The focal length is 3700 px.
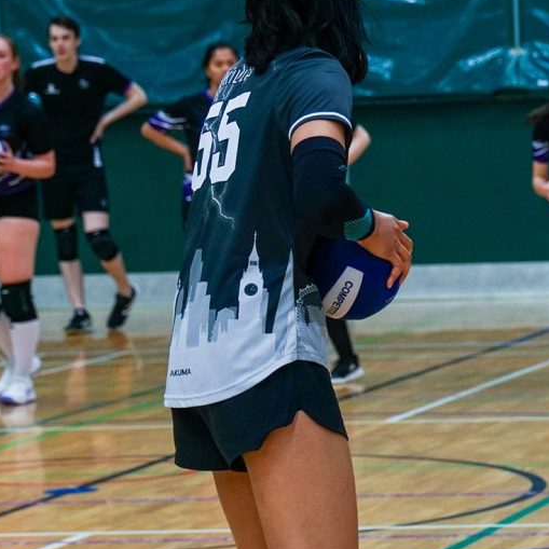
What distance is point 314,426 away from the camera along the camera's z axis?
595 centimetres

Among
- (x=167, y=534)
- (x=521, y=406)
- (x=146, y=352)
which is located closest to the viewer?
(x=167, y=534)

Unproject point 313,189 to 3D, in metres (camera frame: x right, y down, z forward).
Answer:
(0.06, -0.13, 5.68)

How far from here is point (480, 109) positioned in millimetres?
30055

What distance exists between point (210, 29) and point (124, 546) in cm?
1868

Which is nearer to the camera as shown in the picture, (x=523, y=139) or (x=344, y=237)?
(x=344, y=237)

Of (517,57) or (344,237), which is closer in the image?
(344,237)

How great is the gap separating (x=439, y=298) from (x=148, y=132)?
546 cm

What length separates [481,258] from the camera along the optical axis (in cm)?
3022

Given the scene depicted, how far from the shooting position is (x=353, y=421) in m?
17.3

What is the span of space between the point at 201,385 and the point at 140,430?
37.2 ft

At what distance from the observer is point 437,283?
3027 centimetres

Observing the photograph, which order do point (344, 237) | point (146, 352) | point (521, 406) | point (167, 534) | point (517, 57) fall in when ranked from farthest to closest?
1. point (517, 57)
2. point (146, 352)
3. point (521, 406)
4. point (167, 534)
5. point (344, 237)

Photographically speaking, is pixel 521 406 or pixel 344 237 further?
pixel 521 406

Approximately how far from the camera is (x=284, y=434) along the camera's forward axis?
592cm

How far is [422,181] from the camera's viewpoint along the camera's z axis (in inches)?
1197

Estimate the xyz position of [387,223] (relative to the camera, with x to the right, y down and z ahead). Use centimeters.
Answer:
(18, -8, 604)

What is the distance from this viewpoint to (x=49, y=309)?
3083cm

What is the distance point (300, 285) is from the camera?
19.9 feet

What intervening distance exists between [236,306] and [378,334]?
1901cm

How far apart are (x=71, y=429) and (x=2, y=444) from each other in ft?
2.61

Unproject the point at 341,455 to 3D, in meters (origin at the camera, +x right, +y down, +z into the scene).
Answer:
(0.11, 0.29, 6.01)

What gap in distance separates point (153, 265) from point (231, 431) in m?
25.1
